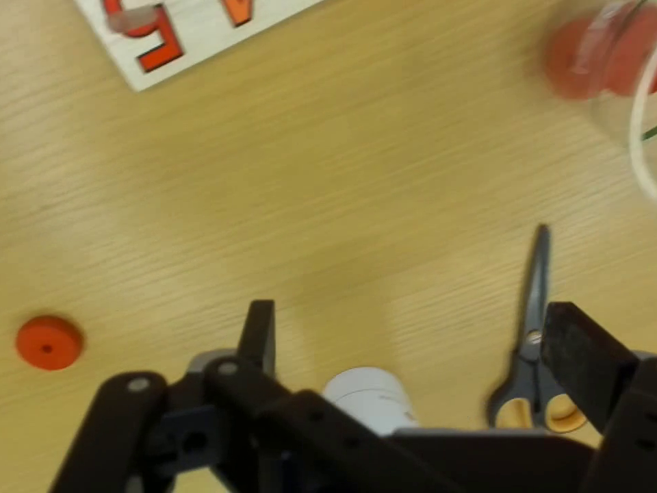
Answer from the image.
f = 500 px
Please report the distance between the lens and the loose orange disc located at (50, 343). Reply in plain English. 304 mm or so.
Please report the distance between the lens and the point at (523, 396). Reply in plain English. 366 mm or so.
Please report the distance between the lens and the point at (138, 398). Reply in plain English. 100 mm or so.
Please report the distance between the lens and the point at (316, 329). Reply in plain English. 330 mm or so.
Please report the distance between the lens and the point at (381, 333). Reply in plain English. 337 mm or so.
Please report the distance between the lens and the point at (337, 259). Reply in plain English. 306 mm or so.
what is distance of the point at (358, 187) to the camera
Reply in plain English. Around 284 mm.
